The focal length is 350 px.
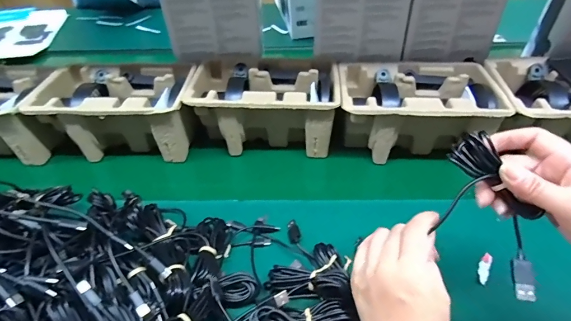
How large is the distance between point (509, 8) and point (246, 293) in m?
1.325

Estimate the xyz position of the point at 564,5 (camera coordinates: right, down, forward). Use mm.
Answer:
(455, -254, 574)

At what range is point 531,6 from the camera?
1.147 metres

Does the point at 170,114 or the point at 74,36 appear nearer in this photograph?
the point at 170,114

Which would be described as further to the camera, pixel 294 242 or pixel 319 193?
pixel 319 193

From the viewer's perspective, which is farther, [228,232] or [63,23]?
[63,23]

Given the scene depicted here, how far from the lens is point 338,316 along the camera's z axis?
12.34 inches

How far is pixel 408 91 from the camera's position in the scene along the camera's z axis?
54.7 cm

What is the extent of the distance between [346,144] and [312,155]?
66 mm

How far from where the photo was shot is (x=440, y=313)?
10.14 inches

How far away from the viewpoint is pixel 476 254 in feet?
1.379

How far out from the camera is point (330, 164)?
0.577 meters

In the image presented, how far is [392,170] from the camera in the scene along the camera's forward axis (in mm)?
553

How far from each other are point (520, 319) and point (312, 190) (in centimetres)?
31.4

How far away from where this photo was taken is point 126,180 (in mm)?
575

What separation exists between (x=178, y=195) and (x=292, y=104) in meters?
0.242

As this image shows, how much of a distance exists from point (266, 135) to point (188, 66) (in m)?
0.174

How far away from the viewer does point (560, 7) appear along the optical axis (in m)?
0.589

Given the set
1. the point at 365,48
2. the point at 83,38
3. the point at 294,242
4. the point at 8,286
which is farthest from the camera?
the point at 83,38

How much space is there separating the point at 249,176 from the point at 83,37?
28.51 inches

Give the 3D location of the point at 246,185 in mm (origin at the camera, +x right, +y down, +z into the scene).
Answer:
(-64, 40, 569)

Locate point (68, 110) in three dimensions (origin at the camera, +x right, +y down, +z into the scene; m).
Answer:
(-0.301, -0.069, 0.487)

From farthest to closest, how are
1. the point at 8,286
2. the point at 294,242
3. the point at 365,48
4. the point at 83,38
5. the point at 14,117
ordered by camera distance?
the point at 83,38
the point at 365,48
the point at 14,117
the point at 294,242
the point at 8,286
